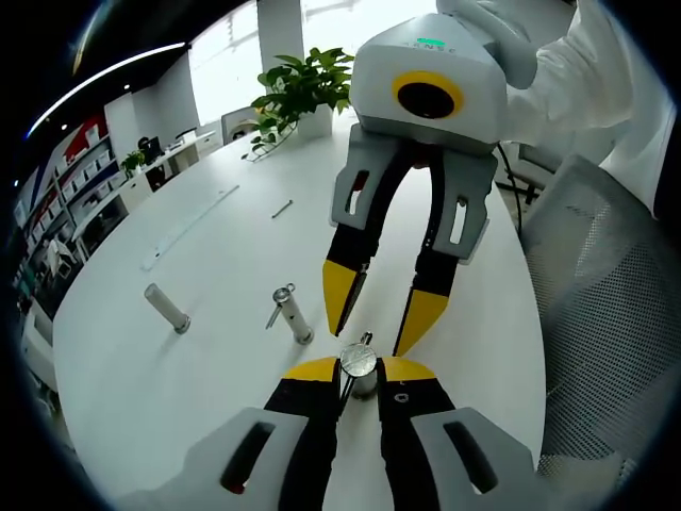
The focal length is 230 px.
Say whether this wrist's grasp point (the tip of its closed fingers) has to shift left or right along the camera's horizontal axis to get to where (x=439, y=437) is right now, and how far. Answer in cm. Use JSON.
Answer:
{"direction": "right", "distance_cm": 2.0}

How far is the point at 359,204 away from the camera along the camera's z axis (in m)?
0.126

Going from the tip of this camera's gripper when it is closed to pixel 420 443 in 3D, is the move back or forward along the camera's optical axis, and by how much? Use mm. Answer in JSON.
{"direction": "back", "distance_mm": 72}

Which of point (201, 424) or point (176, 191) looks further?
point (176, 191)

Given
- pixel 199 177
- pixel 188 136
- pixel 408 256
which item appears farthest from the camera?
pixel 188 136

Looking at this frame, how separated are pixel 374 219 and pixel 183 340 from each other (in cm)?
24.0

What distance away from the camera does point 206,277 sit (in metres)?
0.255

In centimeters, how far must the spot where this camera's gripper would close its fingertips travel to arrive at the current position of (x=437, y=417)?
6.6

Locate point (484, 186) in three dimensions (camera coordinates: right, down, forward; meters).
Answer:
(0.071, -0.040, 0.105)

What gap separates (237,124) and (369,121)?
2076 millimetres

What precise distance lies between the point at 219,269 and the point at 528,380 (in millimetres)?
372

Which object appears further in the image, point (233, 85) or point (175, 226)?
point (233, 85)

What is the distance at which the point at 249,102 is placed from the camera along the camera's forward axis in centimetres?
234.8

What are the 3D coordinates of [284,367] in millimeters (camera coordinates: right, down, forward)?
(-61, 93, 171)

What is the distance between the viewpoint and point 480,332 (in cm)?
17.8

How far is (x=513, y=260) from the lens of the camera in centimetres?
23.9

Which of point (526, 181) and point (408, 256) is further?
point (526, 181)

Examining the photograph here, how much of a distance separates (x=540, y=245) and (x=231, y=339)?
396 mm

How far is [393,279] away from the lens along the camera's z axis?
0.235 m

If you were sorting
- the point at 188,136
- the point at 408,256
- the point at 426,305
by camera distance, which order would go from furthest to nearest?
the point at 188,136 > the point at 408,256 > the point at 426,305

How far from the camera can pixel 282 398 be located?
0.066 m

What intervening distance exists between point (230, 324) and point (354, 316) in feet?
0.431

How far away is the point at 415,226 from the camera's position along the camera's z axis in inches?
11.72

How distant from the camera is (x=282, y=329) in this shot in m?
0.198

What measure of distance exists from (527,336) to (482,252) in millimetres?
122

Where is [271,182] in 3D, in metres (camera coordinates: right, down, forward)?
(-0.184, -0.170, 0.453)

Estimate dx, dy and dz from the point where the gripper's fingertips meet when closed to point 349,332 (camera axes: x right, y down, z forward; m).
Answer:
(-0.009, 0.006, 0.078)
